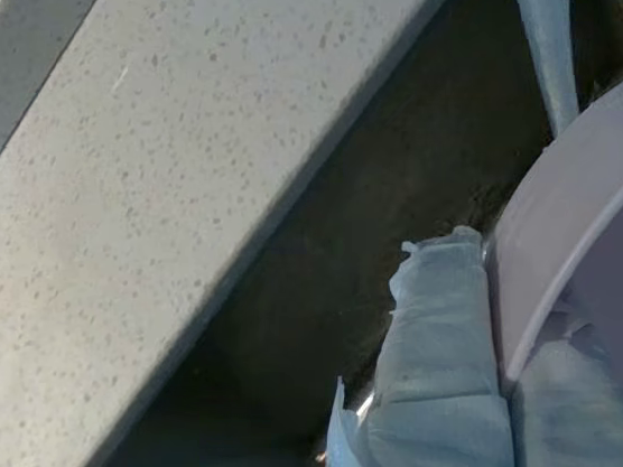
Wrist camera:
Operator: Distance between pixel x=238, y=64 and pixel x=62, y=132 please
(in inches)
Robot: 4.3
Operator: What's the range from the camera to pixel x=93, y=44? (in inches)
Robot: 15.8
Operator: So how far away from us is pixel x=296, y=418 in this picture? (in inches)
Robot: 18.9
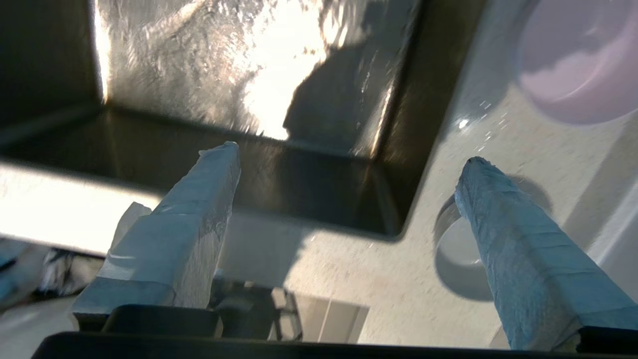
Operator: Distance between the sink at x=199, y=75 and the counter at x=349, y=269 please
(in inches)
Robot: 14.9
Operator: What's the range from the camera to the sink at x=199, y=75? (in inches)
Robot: 20.3
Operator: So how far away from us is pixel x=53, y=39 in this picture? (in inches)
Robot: 16.9
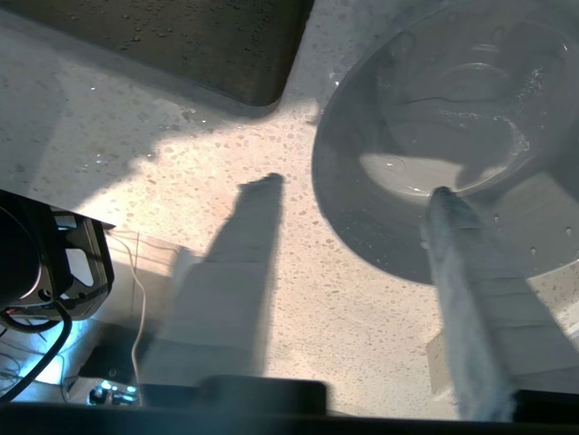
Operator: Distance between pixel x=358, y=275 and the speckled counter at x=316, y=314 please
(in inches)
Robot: 2.1
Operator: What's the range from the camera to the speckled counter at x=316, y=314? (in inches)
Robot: 11.1
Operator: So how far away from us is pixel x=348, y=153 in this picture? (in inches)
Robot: 6.7
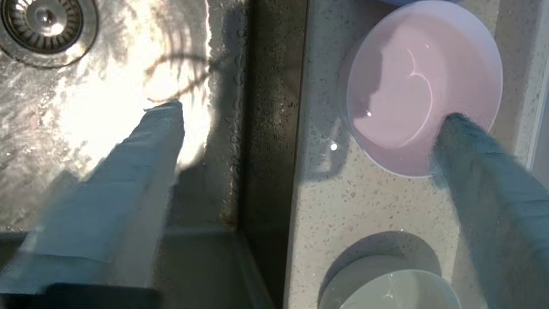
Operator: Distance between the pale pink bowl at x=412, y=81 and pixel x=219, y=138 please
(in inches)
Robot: 10.6
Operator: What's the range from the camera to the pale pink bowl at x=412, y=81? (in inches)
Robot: 11.5
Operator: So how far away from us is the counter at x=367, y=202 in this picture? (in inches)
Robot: 12.2
